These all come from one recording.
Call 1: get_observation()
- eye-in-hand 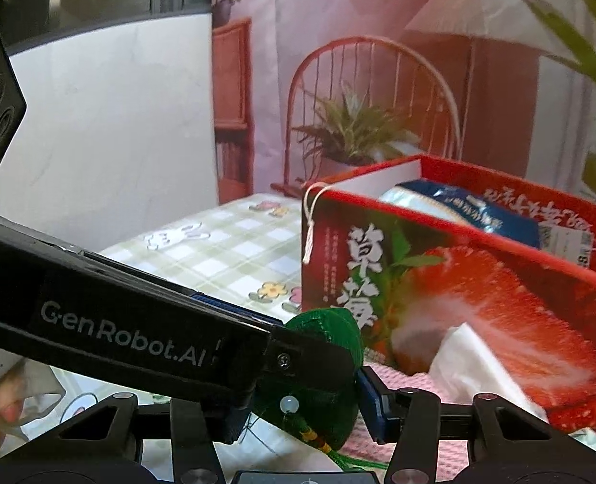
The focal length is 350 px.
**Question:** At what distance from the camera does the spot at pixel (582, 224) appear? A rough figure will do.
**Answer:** Close to 0.30 metres.

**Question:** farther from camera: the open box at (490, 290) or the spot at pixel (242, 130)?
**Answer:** I think the spot at pixel (242, 130).

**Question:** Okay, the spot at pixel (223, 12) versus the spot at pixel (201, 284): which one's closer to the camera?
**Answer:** Should be the spot at pixel (201, 284).

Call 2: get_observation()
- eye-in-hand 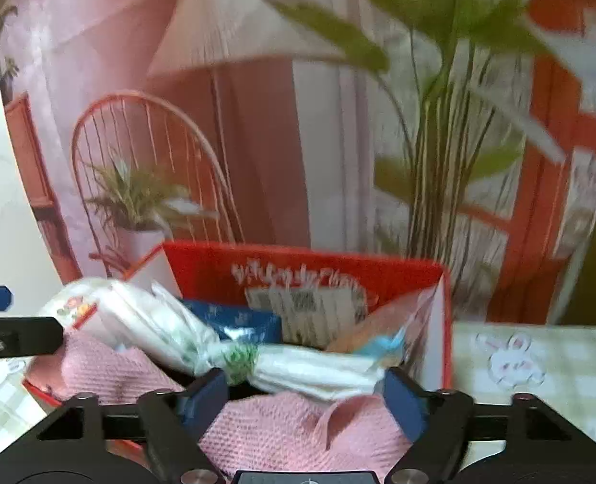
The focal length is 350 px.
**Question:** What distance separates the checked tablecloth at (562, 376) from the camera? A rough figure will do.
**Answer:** About 0.30 metres from the camera.

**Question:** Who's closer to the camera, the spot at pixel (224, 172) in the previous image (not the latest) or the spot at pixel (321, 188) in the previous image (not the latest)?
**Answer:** The spot at pixel (321, 188) in the previous image (not the latest) is closer to the camera.

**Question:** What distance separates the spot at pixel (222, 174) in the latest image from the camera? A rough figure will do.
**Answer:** The camera is 0.50 metres from the spot at pixel (222, 174) in the latest image.

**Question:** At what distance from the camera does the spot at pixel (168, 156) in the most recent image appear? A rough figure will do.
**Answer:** 0.52 metres, roughly.

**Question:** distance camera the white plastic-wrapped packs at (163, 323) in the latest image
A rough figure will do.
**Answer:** 0.27 metres, roughly.

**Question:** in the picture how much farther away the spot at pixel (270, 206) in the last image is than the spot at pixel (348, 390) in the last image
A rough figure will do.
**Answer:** Estimated 0.31 metres.

